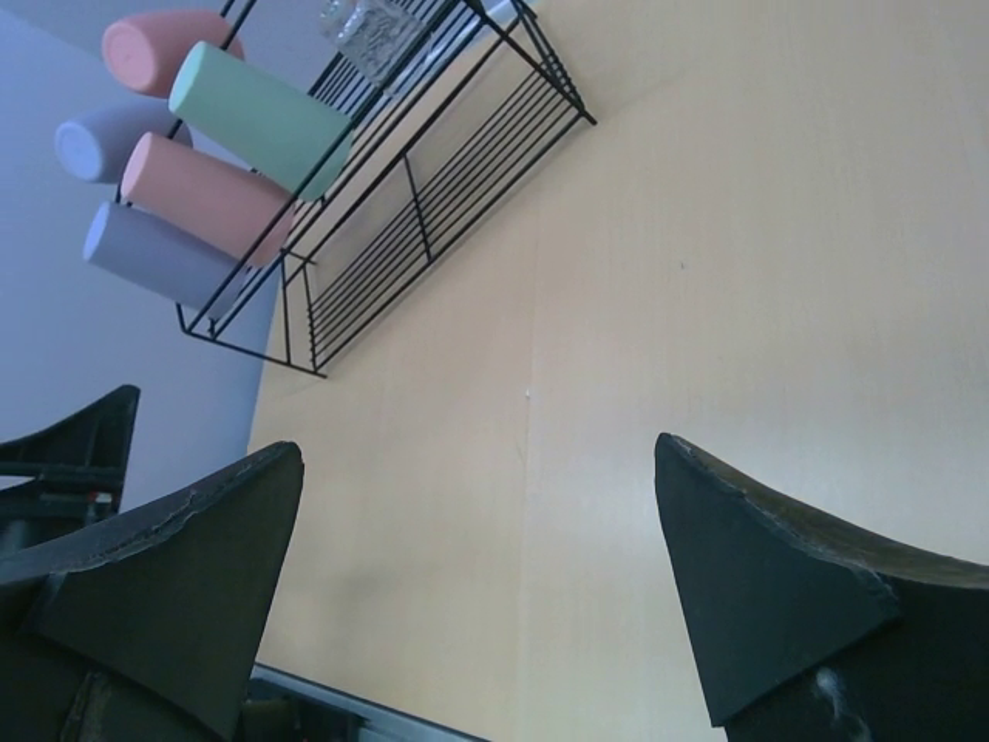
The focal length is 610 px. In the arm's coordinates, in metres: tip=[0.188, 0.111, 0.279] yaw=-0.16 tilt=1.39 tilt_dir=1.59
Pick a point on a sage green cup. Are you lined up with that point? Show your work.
Sage green cup: at (280, 130)
Spot straight below the gripper: (828, 561)
Gap right in the picture ~ -0.274 m
Gap up in the picture ~ 0.346 m
Picture right, in the arm's axes = (cos(yaw), sin(yaw)) = (cos(-0.16), sin(-0.16)) = (0.987, -0.159)
Picture up, in the arm's axes = (-sin(yaw), cos(yaw)) = (0.159, 0.987)
Move = gap right * picture right + gap up * picture up = -0.274 * (0.987, -0.159) + 0.346 * (0.159, 0.987) = (-0.215, 0.385) m
New position = tip + move = (0.188, 0.111) + (-0.215, 0.385) = (-0.027, 0.496) m
Distance to move = sqrt((-0.215)**2 + 0.385**2) = 0.441 m
Lined up (within 0.02 m)? 0.441 >= 0.02, so no
